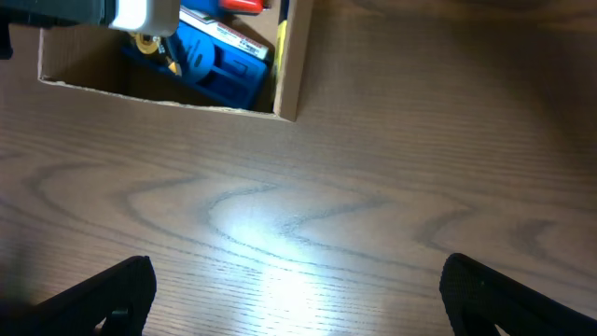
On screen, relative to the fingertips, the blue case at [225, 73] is higher.
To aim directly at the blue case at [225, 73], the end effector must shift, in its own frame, up.
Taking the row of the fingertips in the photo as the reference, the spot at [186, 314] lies below it.
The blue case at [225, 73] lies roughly 240 millimetres from the fingertips.
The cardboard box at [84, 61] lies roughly 282 millimetres from the fingertips.
